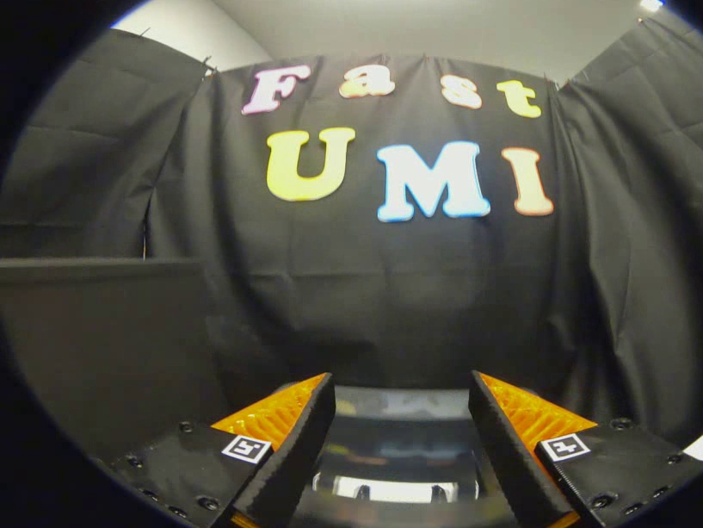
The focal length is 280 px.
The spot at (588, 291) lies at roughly 68.2 cm from the camera.
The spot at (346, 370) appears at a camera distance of 81.7 cm.
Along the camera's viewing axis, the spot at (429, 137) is 88.0 cm out.
